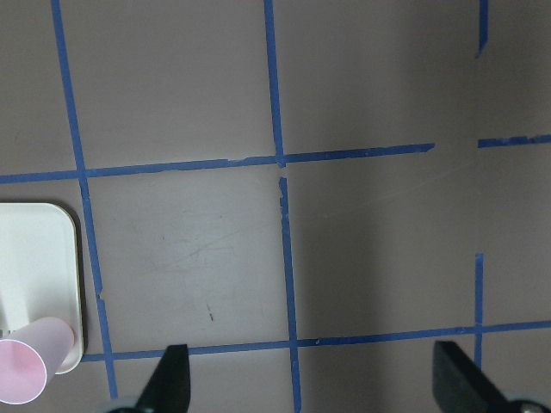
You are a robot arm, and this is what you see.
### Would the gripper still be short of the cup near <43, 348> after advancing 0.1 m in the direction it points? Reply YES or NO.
YES

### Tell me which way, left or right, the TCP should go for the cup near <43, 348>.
Left, I think.

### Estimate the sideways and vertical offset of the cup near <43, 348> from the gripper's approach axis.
You'd move 0.274 m to the left and 0.129 m down.

